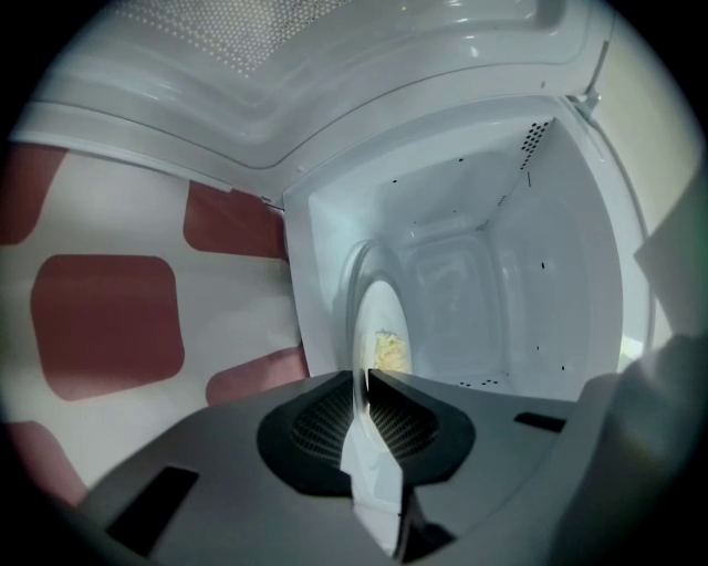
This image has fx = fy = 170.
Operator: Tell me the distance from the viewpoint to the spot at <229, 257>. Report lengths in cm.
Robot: About 9.8 cm.
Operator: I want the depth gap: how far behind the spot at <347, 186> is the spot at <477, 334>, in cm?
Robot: It's 16.2 cm farther away.
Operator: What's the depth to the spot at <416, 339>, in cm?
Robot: The camera is 32.4 cm from the spot at <416, 339>.
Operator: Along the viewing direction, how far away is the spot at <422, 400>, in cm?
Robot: Close to 6.1 cm.
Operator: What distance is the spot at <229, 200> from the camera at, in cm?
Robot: Its depth is about 10.0 cm.
